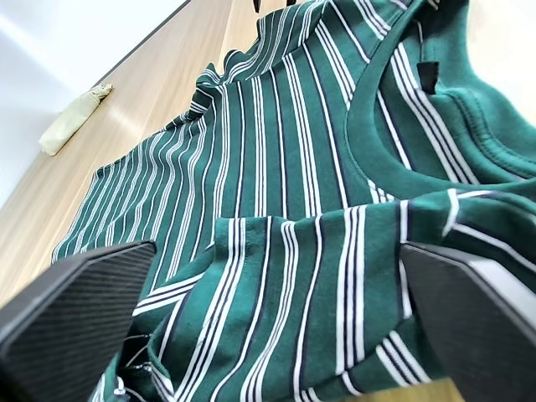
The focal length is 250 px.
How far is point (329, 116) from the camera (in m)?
0.18
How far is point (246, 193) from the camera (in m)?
0.19
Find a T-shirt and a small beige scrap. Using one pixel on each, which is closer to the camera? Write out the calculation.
T-shirt: pixel (311, 158), depth ~ 16.7 cm
Small beige scrap: pixel (75, 115), depth ~ 60.4 cm
Comparison: 16.7 < 60.4
Closer to the camera: T-shirt
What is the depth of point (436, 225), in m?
0.10
